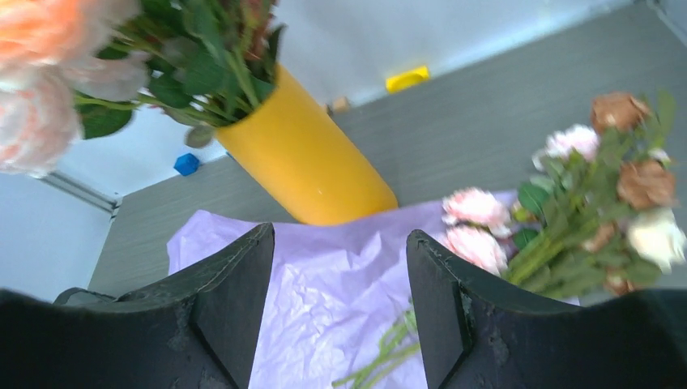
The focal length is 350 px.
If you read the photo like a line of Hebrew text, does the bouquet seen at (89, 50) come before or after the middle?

after

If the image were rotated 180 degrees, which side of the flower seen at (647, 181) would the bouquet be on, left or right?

right

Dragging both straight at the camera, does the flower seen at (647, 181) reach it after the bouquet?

yes

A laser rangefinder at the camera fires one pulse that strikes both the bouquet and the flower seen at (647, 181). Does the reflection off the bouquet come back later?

no

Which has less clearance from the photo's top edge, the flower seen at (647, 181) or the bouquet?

the bouquet

